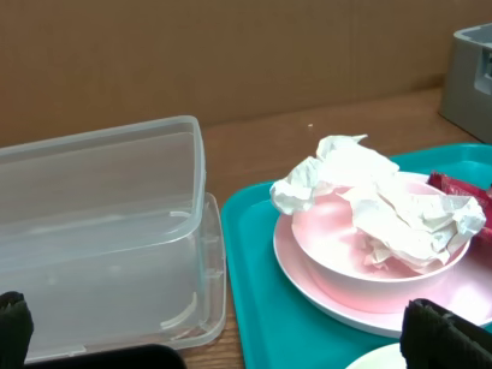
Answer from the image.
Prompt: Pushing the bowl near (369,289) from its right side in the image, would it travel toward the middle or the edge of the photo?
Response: The middle.

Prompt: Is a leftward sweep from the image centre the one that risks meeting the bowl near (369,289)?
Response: No.

